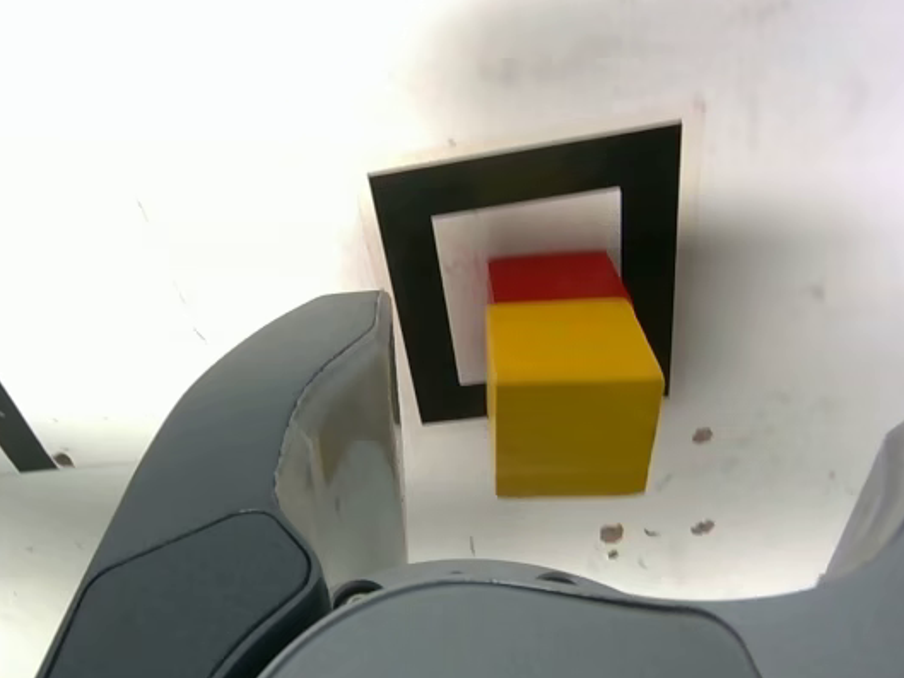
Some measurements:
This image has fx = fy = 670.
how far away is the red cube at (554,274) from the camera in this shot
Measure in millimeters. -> 217mm.
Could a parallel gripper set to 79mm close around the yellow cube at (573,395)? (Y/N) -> Y.
